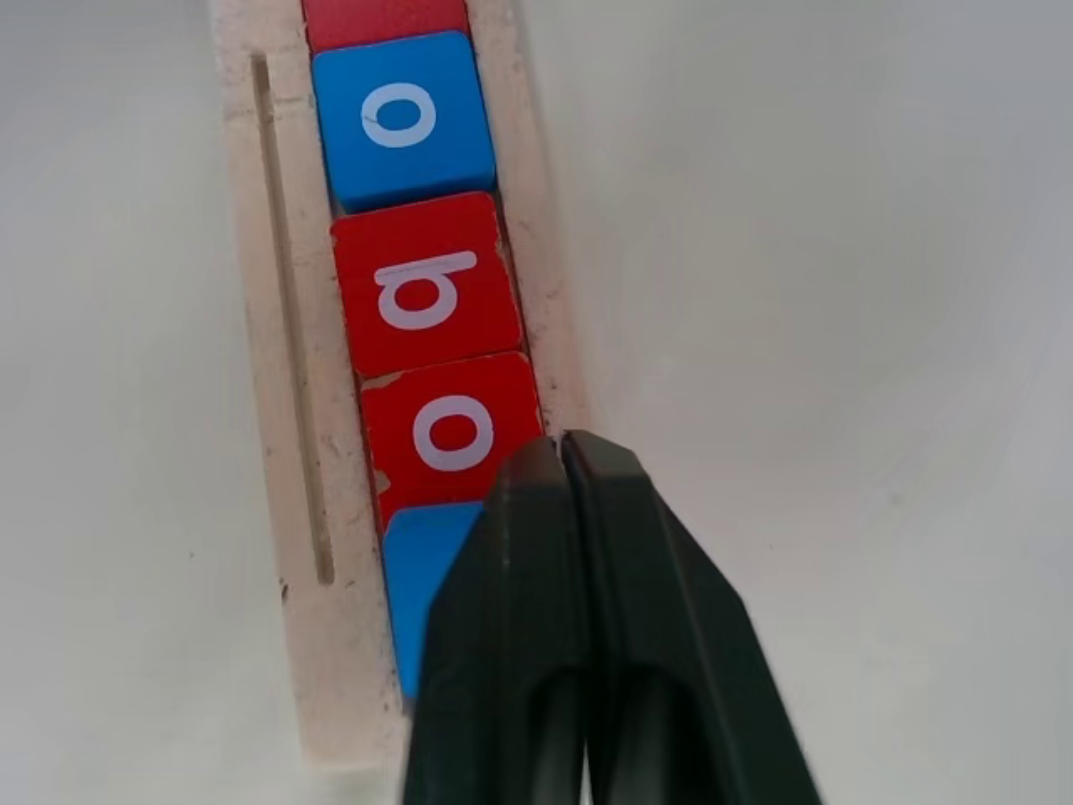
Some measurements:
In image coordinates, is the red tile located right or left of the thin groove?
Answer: right
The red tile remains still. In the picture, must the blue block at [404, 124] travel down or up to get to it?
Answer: down
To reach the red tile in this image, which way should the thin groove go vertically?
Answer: down
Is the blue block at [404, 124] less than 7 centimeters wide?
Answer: Yep.
